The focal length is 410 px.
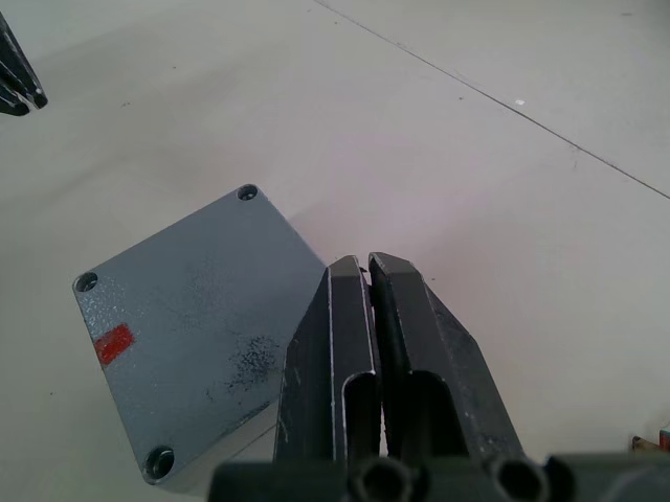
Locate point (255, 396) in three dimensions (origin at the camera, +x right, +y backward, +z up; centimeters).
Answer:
(-2.1, -10.7, -3.9)

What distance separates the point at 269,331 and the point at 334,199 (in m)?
0.115

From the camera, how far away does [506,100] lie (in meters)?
0.260

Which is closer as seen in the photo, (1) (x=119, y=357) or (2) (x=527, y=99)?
(1) (x=119, y=357)

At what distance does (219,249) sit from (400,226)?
9.9 cm

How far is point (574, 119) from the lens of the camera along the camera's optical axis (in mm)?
243

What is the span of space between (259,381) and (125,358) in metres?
0.040

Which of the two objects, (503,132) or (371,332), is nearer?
(371,332)

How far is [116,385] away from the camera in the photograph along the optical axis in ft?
0.365

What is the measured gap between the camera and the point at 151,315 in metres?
0.125

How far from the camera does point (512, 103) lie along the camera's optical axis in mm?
258

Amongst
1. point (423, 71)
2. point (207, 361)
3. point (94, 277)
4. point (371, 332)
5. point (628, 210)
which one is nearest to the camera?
point (371, 332)

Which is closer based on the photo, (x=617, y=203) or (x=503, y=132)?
(x=617, y=203)

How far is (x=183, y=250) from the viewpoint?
13.8cm

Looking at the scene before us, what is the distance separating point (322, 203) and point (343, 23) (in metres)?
0.207

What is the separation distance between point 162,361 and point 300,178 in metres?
0.140

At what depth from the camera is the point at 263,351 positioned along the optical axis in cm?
11.4

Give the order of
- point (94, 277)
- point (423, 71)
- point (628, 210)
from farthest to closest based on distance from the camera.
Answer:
1. point (423, 71)
2. point (628, 210)
3. point (94, 277)

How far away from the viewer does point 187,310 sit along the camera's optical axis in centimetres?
12.5

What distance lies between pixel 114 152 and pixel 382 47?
0.685 ft

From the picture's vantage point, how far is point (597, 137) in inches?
9.13

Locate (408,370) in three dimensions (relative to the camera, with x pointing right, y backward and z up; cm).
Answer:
(1.1, -6.1, -1.8)

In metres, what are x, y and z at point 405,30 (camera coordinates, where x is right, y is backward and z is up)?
(0.056, -0.325, 0.175)
